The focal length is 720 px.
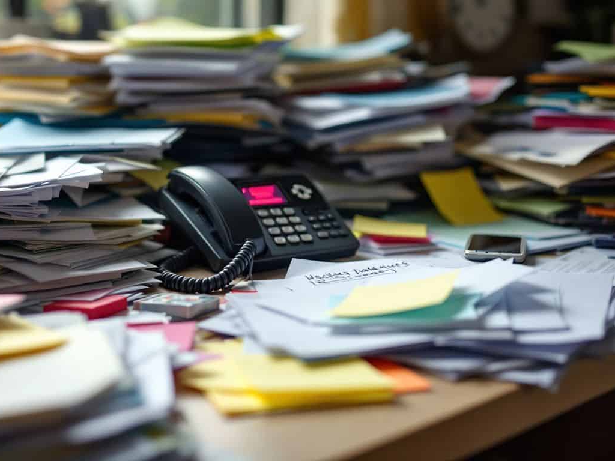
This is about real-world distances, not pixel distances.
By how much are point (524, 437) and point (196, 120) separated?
26.2 inches

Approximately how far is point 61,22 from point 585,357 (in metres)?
1.31

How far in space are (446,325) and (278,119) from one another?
668 millimetres

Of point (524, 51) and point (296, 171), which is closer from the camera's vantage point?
point (296, 171)

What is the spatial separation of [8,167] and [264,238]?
1.01 ft

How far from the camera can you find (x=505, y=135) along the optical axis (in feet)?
4.22

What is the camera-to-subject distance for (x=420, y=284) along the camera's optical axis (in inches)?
26.9

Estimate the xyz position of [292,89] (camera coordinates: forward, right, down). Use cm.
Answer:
(125, -3, -24)

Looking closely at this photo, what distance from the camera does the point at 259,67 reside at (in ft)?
3.86

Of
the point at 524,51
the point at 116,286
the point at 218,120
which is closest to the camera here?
the point at 116,286

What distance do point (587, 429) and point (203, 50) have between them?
0.80 m

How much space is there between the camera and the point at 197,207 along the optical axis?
2.90 feet

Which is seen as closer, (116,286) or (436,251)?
(116,286)

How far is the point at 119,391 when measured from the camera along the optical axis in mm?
483

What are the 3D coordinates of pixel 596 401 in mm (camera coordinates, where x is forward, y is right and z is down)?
(1042, 412, 244)

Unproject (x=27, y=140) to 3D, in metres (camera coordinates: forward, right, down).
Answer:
(0.94, -0.37, -0.12)

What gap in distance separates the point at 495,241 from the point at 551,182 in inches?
8.1

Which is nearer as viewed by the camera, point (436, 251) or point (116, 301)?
point (116, 301)

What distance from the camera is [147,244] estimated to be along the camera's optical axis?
0.87 metres

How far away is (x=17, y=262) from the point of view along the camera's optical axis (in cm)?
75

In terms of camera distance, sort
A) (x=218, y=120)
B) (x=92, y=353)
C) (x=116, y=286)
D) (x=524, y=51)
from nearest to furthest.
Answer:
(x=92, y=353), (x=116, y=286), (x=218, y=120), (x=524, y=51)

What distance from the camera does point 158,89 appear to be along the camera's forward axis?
3.58ft

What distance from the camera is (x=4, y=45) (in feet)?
3.65
